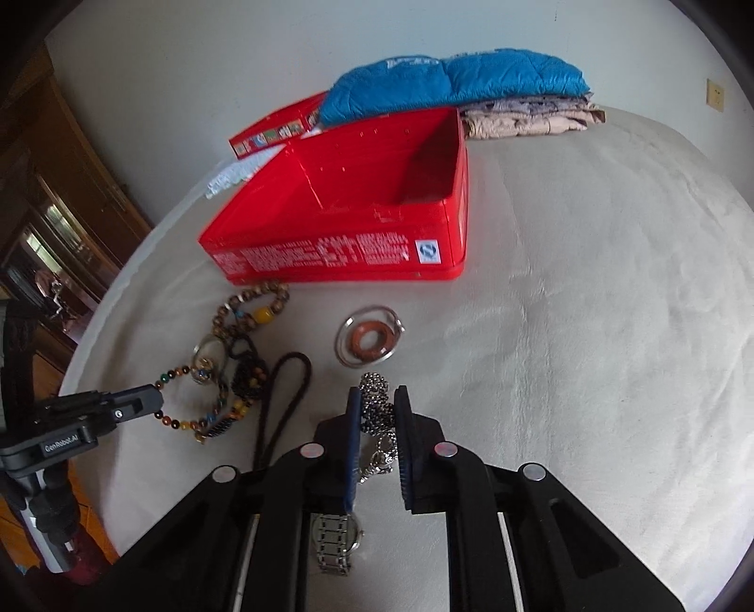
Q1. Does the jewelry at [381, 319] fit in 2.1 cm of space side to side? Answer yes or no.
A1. No

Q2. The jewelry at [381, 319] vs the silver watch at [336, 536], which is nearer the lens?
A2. Should be the silver watch.

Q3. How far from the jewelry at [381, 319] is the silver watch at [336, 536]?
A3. Approximately 14.7 cm.

